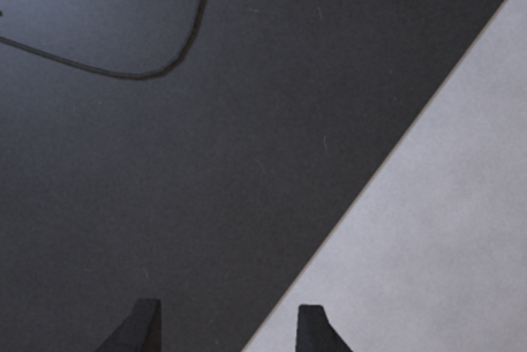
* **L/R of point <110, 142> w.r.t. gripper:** Left.
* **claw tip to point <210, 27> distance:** 20.5 cm.
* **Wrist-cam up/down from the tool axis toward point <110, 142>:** Up.
